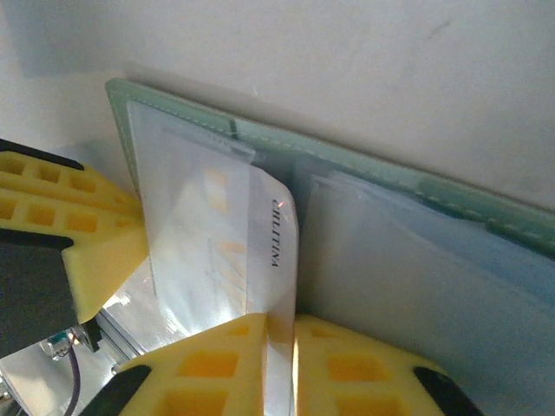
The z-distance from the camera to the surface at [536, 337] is 6.0 cm.
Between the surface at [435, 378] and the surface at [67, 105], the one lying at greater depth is the surface at [67, 105].
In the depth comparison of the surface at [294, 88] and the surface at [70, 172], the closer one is the surface at [294, 88].
